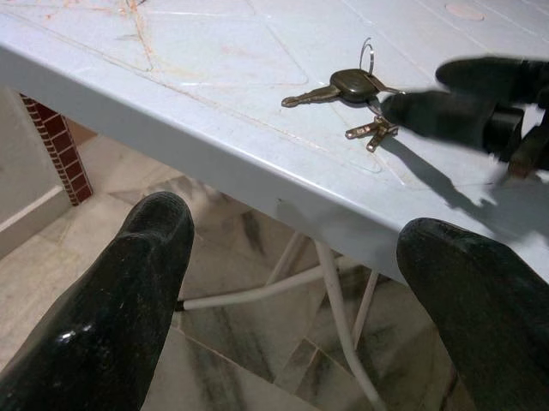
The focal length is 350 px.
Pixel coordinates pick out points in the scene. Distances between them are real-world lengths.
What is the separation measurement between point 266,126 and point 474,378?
0.569 ft

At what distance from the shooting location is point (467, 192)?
0.202m

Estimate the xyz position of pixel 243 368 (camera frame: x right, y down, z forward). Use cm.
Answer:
(-7.4, 37.6, 79.1)

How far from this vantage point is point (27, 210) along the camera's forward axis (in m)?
0.848

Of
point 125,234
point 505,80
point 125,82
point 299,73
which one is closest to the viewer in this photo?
point 125,234

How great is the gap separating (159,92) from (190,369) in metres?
0.720

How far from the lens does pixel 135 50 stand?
248mm

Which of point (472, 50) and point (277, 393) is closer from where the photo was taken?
point (472, 50)

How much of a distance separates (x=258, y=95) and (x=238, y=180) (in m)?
0.065

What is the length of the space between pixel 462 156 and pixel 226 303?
677 mm

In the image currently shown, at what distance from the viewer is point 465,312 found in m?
0.072

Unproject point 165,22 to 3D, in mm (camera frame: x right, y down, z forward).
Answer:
(-89, -148, 280)

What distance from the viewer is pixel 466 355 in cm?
7.2

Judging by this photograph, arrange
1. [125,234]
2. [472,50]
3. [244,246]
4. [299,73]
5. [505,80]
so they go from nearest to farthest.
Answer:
[125,234] → [505,80] → [299,73] → [472,50] → [244,246]

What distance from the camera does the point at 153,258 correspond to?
7.0 cm

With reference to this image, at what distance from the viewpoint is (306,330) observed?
2.769ft

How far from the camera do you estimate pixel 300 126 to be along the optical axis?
0.219 m

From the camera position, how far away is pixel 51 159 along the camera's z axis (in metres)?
0.837

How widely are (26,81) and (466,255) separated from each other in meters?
0.289

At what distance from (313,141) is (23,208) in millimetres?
899

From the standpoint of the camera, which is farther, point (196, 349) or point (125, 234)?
point (196, 349)

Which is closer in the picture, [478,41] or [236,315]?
[478,41]

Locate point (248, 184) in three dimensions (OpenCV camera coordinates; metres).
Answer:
(-0.016, -0.012, 0.207)
